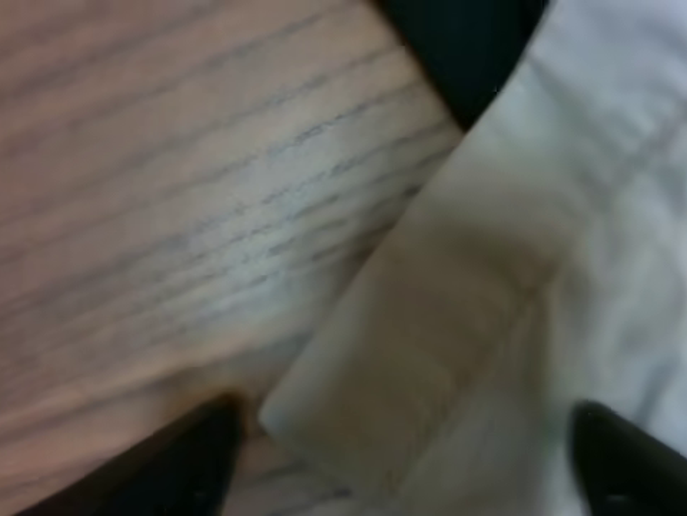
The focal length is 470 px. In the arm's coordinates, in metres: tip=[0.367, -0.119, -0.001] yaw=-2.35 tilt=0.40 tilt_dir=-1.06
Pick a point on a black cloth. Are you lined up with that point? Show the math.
Black cloth: pixel (470, 43)
Going straight down, the gripper lands at: (396, 413)
Gap right in the picture ~ 0.015 m
Gap up in the picture ~ 0.079 m
Picture right, in the arm's axes = (cos(yaw), sin(yaw)) = (cos(-2.35), sin(-2.35)) = (-0.703, -0.711)
Picture up, in the arm's axes = (-sin(yaw), cos(yaw)) = (0.711, -0.703)
Move = gap right * picture right + gap up * picture up = 0.015 * (-0.703, -0.711) + 0.079 * (0.711, -0.703) = (0.046, -0.066) m
Target = tip + move = (0.367, -0.119) + (0.046, -0.066) = (0.413, -0.185) m
Distance to move = sqrt(0.046**2 + (-0.066)**2) = 0.080 m
Lined up (within 0.02 m)? 0.080 >= 0.02, so no
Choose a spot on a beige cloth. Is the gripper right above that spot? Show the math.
Beige cloth: pixel (634, 215)
Going straight down, the gripper lands at: (396, 413)
Gap right in the picture ~ 0.052 m
Gap up in the picture ~ 0.044 m
Picture right, in the arm's axes = (cos(yaw), sin(yaw)) = (cos(-2.35), sin(-2.35)) = (-0.703, -0.711)
Picture up, in the arm's axes = (-sin(yaw), cos(yaw)) = (0.711, -0.703)
Move = gap right * picture right + gap up * picture up = 0.052 * (-0.703, -0.711) + 0.044 * (0.711, -0.703) = (-0.005, -0.068) m
Target = tip + move = (0.367, -0.119) + (-0.005, -0.068) = (0.362, -0.187) m
Distance to move = sqrt((-0.005)**2 + (-0.068)**2) = 0.068 m
Lined up (within 0.02 m)? 0.068 >= 0.02, so no
